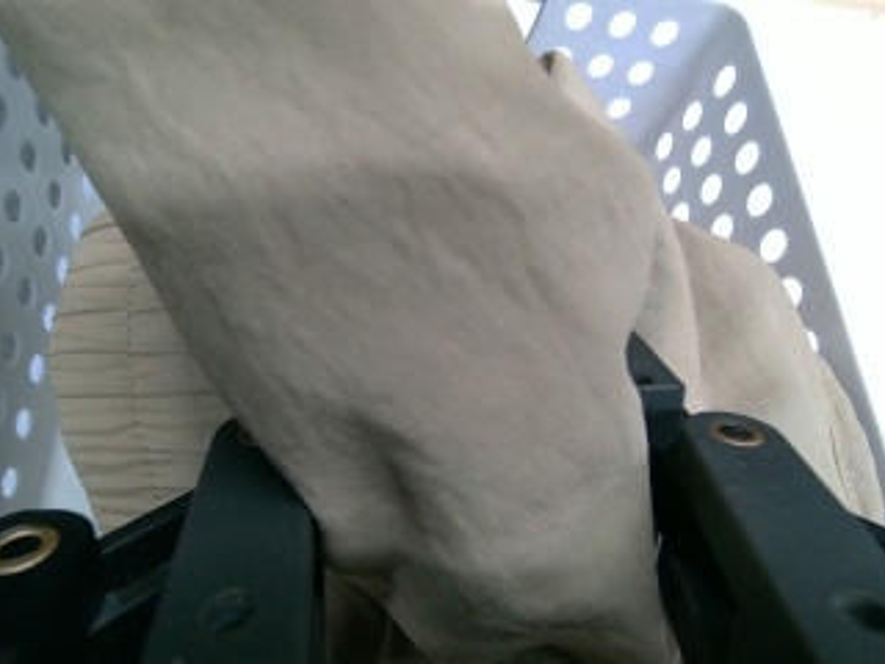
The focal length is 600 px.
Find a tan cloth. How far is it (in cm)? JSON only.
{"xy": [394, 319], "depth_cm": 6.4}
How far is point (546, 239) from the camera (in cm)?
6.5
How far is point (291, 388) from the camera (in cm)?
6.4
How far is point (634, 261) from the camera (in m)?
0.073
